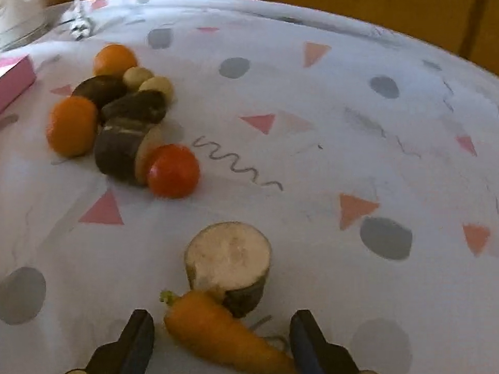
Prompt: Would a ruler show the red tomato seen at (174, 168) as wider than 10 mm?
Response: Yes

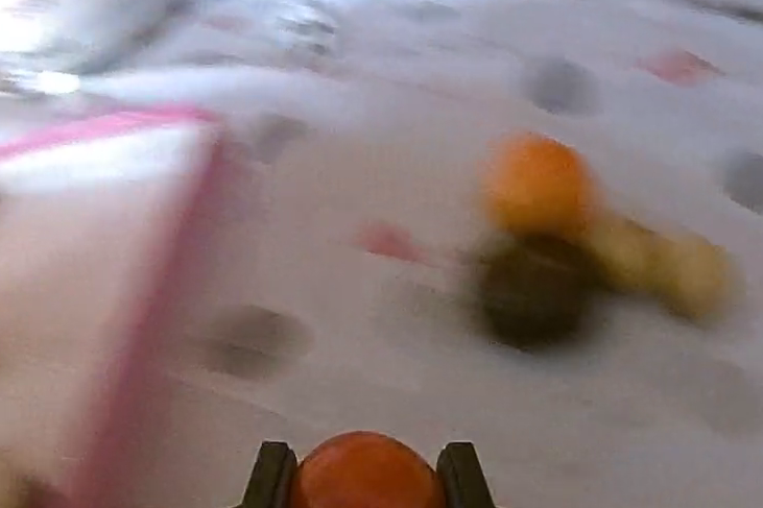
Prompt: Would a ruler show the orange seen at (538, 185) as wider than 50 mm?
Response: No

